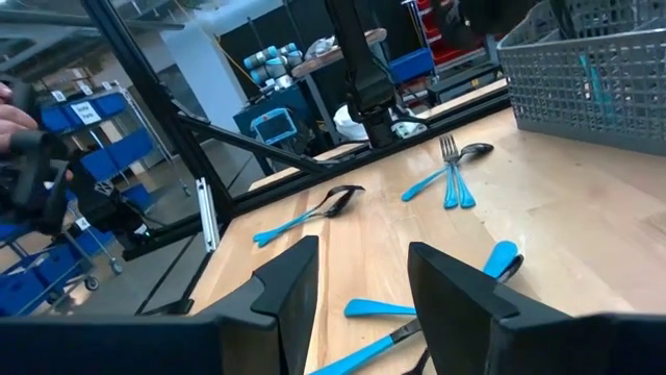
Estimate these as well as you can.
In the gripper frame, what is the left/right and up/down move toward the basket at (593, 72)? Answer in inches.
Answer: right by 10.8 in; up by 1.8 in
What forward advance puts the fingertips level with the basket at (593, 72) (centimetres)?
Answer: 29.4 cm
